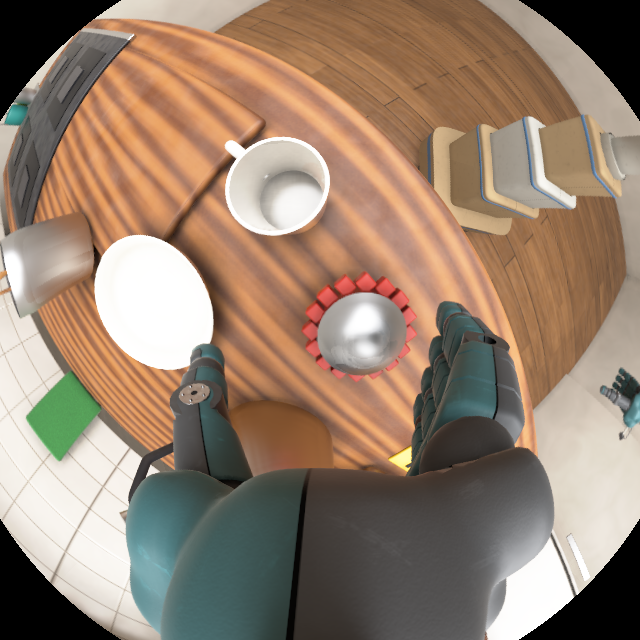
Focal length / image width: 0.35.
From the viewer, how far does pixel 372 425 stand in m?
0.333

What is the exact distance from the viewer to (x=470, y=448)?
36 millimetres

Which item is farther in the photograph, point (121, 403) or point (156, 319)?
point (121, 403)

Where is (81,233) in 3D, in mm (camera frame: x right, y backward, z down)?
(-364, -189, -132)

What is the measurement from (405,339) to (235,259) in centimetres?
20.9

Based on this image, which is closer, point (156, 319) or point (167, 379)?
point (156, 319)

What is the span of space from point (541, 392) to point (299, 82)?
2.840 m

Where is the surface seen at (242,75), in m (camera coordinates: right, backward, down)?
(-0.101, -0.157, -0.317)

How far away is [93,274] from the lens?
0.834 ft

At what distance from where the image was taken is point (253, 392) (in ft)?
1.035

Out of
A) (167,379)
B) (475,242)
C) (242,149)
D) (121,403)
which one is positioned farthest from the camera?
(475,242)

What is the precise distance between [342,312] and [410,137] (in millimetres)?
1260

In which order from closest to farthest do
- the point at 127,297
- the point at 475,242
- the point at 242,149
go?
the point at 242,149 → the point at 127,297 → the point at 475,242

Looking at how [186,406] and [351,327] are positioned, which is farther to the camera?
[351,327]

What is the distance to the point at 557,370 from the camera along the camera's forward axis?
1364 millimetres

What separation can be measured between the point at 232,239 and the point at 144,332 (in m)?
0.190

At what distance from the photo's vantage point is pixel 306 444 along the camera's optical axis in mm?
258

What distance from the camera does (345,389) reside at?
12.11 inches

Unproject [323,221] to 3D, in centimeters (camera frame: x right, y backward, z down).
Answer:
(0.4, -23.2, -10.8)

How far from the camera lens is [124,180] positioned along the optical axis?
0.189m

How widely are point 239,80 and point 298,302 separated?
1.038ft

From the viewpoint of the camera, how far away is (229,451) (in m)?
0.078

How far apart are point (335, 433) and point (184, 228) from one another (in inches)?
14.78
